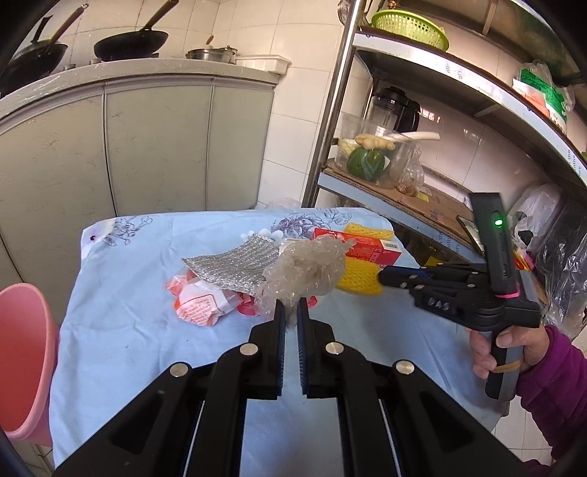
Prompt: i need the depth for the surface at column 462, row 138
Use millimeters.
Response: 589 mm.

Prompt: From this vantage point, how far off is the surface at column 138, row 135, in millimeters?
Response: 481 mm.

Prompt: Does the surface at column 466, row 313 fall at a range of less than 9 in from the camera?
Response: Yes.

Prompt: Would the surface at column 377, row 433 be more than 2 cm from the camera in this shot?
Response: Yes.

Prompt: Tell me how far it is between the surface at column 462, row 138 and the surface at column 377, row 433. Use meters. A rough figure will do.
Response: 0.94 m.

